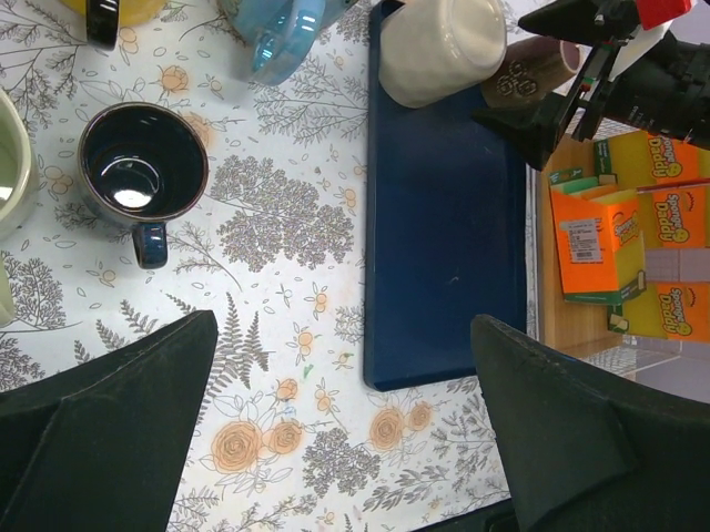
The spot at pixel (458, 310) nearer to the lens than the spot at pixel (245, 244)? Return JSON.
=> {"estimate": false}
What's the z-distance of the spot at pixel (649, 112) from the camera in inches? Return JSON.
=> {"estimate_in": 11.3}
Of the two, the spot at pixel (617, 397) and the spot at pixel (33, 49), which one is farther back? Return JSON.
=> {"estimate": "spot at pixel (33, 49)"}
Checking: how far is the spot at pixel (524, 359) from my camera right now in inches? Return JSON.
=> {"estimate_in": 4.1}
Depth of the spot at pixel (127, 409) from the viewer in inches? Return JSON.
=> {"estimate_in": 3.6}
